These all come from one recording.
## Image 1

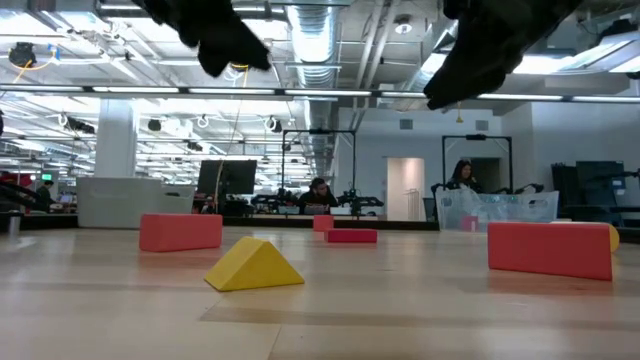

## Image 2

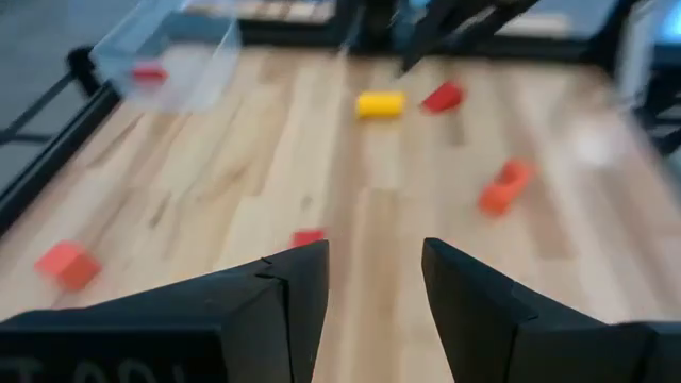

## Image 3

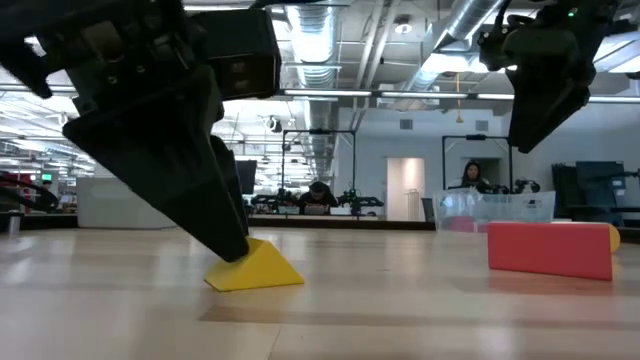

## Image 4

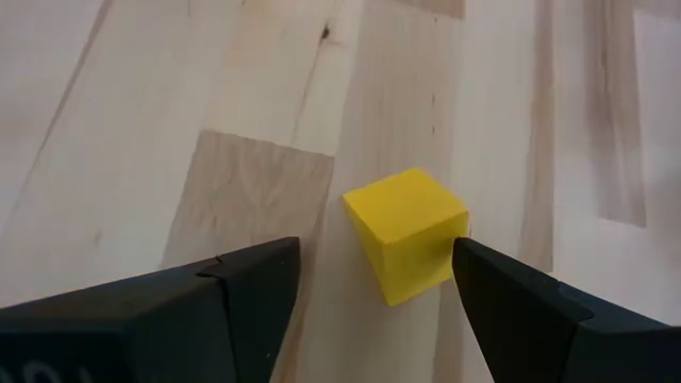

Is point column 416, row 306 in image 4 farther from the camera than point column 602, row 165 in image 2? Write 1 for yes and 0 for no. 0
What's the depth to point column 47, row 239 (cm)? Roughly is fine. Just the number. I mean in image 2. 35
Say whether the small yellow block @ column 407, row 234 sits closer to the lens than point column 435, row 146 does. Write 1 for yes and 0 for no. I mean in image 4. 1
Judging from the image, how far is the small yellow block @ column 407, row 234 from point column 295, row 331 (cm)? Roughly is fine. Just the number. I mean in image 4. 5
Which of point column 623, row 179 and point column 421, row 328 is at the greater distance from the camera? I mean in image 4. point column 623, row 179
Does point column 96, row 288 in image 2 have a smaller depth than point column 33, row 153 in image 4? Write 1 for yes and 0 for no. 0
